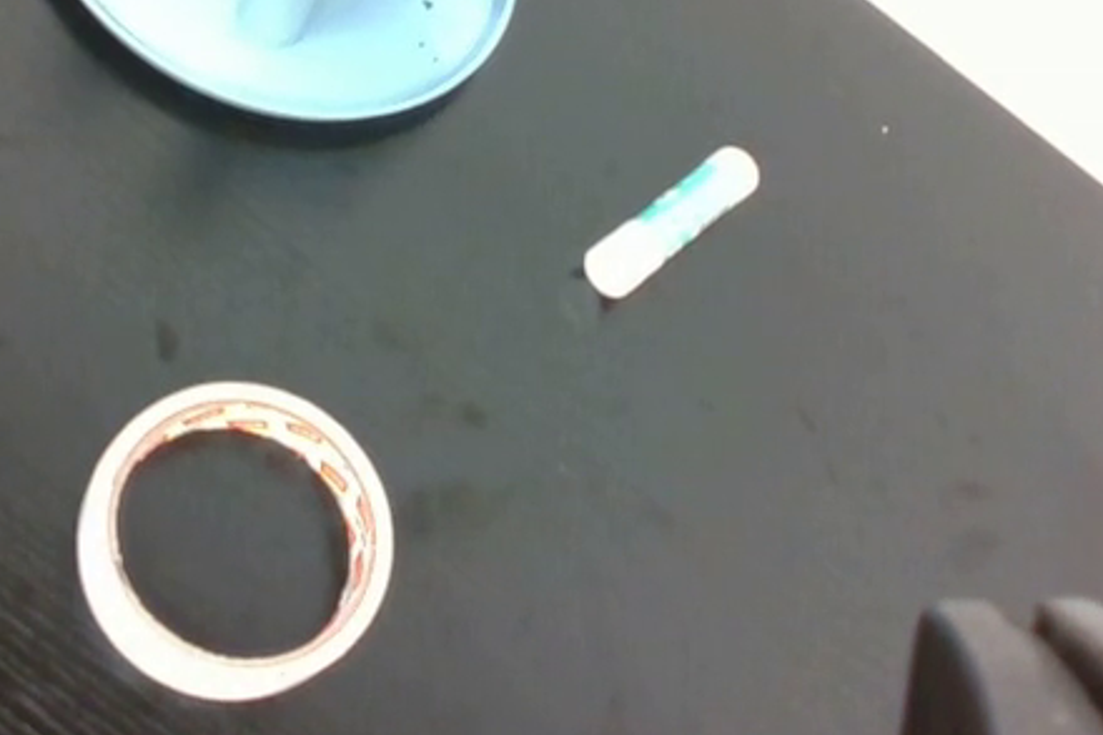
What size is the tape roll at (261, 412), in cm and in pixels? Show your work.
True size ≈ 9.4 cm
Edges: (101, 628), (362, 454)
Size in pixels = √((362 - 101)² + (628 - 454)²) = 314 px
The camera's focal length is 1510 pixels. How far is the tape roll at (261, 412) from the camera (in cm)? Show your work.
Distance from the camera = focal length · true size / size in pixels = 1510 · 9.4 / 314 = 45.2 cm
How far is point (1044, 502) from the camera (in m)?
0.597
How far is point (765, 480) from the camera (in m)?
0.553
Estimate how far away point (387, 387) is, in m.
0.511
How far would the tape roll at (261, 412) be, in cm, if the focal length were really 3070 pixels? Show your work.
Distance from the camera = focal length · true size / size in pixels = 3070 · 9.4 / 314 = 91.9 cm
